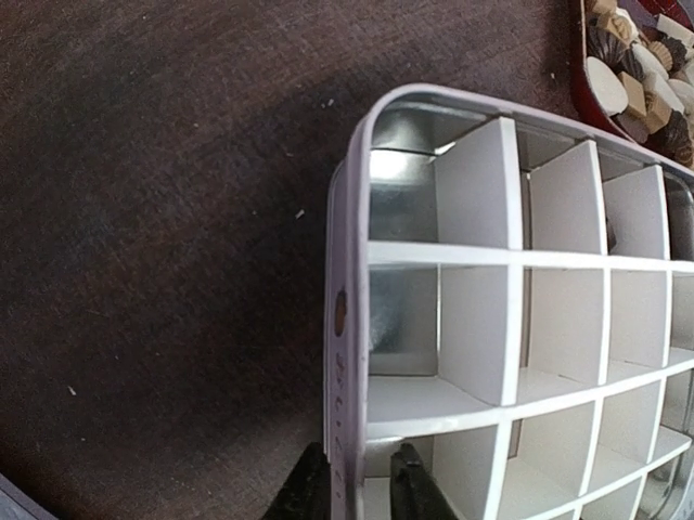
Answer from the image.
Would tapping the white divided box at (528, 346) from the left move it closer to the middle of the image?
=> no
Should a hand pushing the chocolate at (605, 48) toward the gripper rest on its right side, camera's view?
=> yes
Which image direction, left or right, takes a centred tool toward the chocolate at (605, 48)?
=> right
